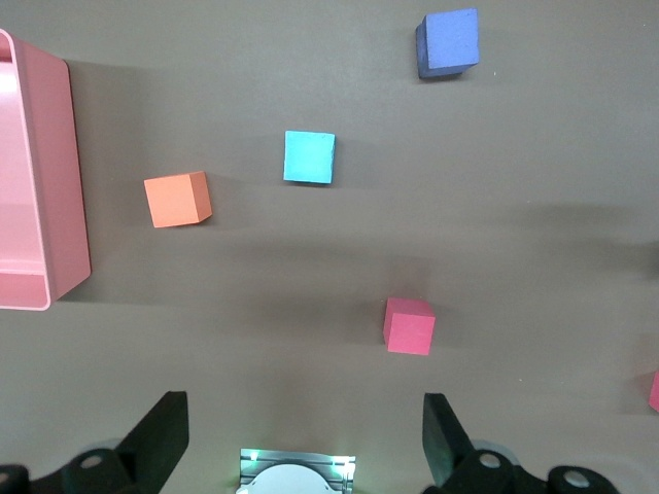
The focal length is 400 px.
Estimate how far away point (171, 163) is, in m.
0.550
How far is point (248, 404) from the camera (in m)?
0.648
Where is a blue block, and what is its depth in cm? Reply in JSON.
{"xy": [310, 149], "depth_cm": 48.5}
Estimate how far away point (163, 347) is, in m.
0.622
